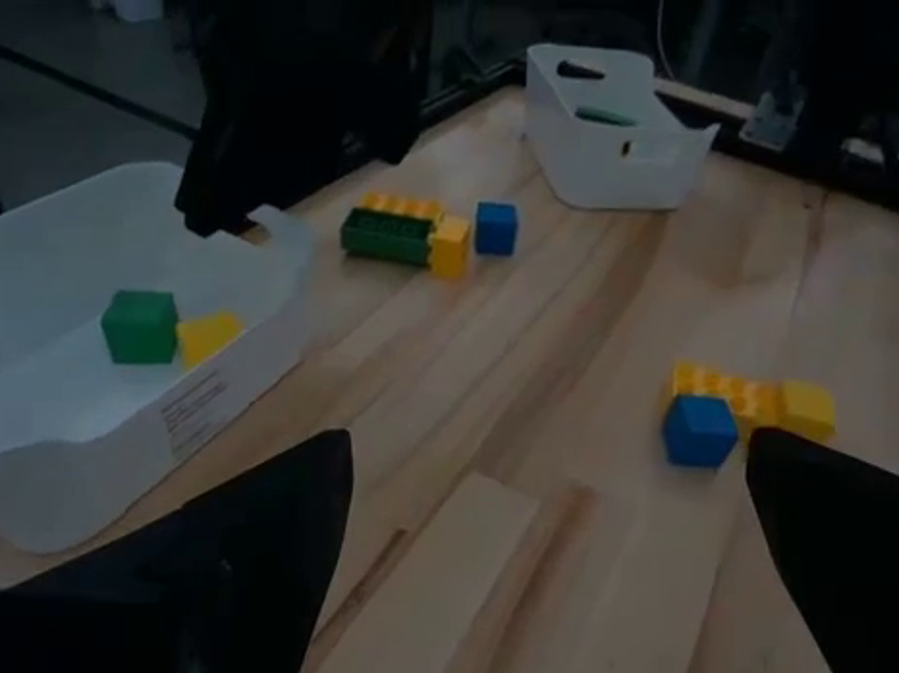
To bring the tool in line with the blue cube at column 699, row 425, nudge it right.
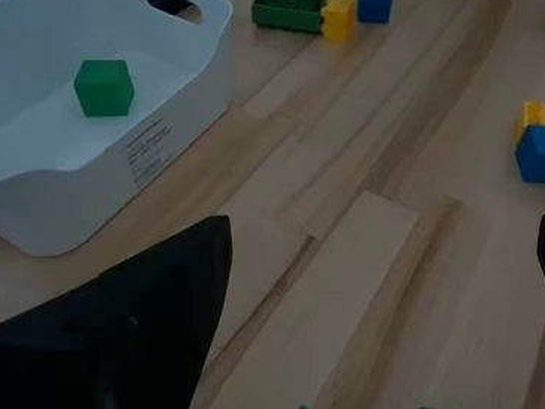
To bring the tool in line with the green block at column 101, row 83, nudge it left.
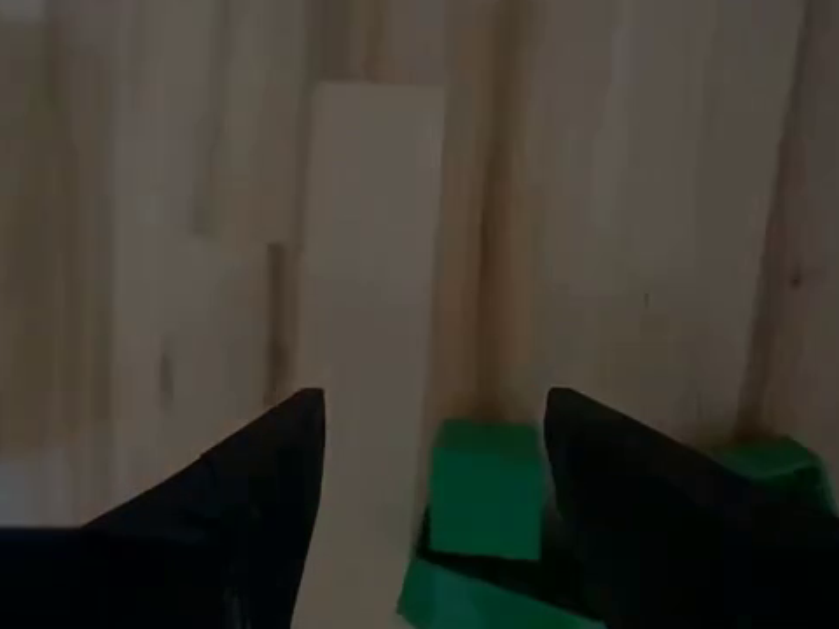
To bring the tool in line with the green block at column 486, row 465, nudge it right.
